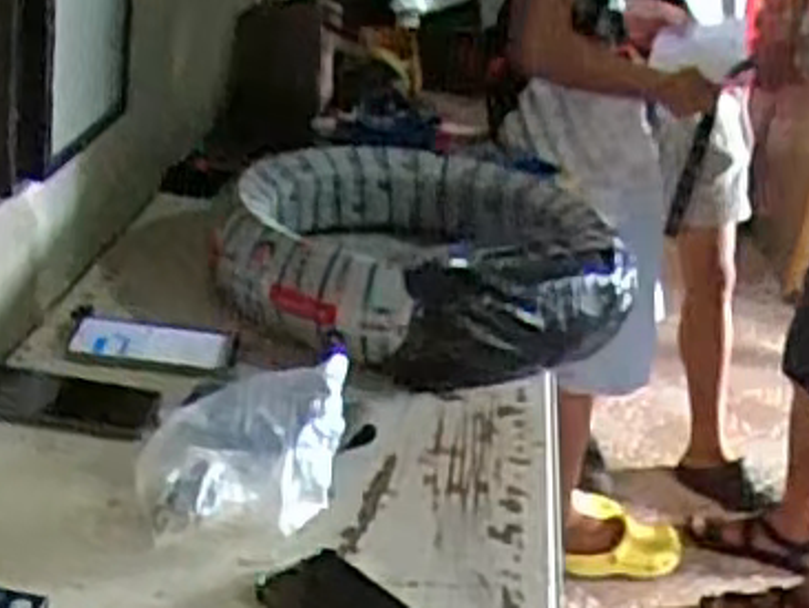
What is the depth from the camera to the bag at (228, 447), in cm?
100.3
